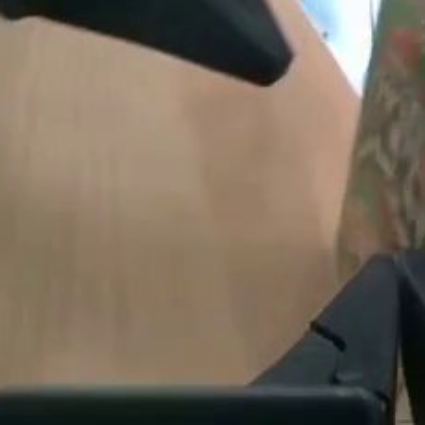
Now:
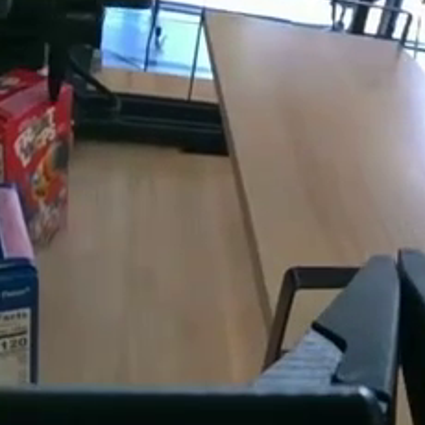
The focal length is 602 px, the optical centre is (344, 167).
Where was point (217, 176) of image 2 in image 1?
hidden
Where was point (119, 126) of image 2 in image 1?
out of view
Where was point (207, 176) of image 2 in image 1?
hidden
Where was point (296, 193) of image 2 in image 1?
out of view
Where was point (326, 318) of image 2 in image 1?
on the gripper
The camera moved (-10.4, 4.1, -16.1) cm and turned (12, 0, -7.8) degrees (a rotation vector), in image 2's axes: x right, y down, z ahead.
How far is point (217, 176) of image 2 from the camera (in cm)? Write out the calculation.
Match in image 1: hidden, so can't triangulate
Estimated depth: about 59.0 cm
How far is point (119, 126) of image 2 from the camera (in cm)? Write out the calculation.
Match in image 1: out of view, so can't triangulate
Estimated depth: about 59.2 cm
